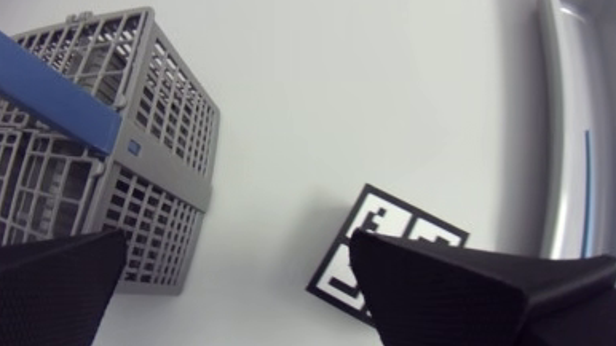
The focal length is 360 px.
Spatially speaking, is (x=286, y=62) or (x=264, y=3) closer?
(x=286, y=62)

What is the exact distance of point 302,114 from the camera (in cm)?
26.1

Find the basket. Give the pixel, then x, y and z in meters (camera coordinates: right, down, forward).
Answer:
(50, 150), at (-0.118, -0.009, 0.137)

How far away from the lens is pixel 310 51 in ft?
0.91

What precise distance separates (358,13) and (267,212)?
17.9cm

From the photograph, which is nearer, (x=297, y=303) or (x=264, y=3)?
(x=297, y=303)

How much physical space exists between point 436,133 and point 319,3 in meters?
0.15

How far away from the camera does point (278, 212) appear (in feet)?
0.79

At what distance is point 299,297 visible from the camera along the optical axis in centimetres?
22.2

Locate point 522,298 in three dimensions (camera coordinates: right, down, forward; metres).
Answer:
(0.034, 0.020, 0.047)

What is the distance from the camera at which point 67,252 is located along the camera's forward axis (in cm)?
6.1

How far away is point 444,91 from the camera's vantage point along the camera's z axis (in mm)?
250

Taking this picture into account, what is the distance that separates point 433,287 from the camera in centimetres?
7.1

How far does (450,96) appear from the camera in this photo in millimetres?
249

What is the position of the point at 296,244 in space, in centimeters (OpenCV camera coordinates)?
(-0.7, 4.7, 23.3)

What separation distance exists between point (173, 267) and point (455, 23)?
28.4cm

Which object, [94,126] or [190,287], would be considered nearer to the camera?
[94,126]

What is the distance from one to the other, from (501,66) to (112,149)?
273mm
